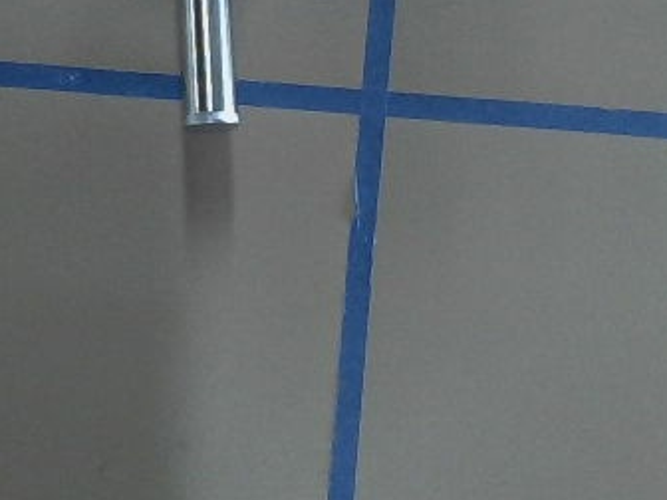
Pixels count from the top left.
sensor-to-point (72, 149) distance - 0.349 m
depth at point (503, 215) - 0.364 m
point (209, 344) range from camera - 0.357 m
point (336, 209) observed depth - 0.359 m
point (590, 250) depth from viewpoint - 0.368 m
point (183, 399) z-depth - 0.358 m
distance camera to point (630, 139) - 0.367 m
